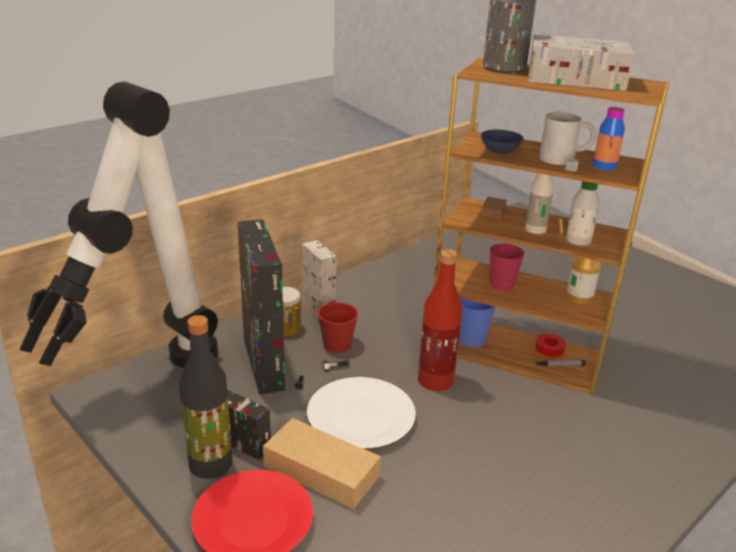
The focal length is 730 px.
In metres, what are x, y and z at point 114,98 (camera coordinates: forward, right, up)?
(1.226, -0.428, 0.299)

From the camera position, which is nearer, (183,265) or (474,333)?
(183,265)

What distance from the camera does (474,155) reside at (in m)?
1.39

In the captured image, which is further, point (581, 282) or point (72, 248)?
point (581, 282)

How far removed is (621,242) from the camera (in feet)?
4.69

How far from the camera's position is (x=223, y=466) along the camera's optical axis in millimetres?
1259

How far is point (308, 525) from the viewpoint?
114.9 cm

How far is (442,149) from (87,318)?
1207mm

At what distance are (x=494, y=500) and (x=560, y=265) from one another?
35.97 inches

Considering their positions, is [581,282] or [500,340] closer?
[581,282]

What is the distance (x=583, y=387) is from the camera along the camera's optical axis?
59.42 inches

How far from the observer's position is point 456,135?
2351 mm

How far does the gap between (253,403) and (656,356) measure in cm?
91.7

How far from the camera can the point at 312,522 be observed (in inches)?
46.55

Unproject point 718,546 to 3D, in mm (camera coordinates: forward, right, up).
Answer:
(2242, 1083, -836)

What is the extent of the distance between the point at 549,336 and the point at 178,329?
0.81 meters

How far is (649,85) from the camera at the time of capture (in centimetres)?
130.8
